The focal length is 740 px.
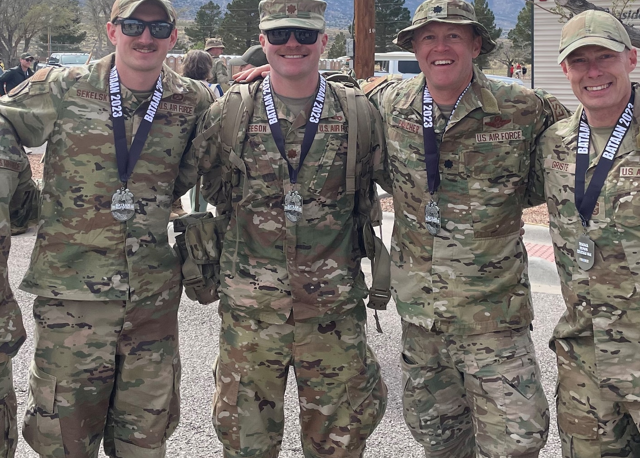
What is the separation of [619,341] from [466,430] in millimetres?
852

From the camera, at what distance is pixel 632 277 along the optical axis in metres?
2.72

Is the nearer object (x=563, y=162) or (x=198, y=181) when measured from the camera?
(x=563, y=162)

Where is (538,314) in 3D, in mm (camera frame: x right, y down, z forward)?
(1858, 725, 6373)

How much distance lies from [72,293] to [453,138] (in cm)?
177

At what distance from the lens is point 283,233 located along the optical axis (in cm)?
328

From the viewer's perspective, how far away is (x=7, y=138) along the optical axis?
3.16m

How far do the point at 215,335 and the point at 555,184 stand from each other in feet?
12.3

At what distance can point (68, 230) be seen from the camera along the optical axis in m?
3.25

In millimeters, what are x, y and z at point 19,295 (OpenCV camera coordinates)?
(-2876, 639, 7058)

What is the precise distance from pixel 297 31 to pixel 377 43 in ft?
150

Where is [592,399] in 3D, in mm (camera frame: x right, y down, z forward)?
(1021, 640, 2824)

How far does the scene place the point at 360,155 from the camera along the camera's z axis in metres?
3.35

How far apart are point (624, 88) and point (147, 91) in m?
2.01

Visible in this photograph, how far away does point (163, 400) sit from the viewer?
3305mm

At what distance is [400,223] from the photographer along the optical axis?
133 inches

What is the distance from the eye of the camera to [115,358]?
328 cm

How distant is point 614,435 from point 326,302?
1235mm

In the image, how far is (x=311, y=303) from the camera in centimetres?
322
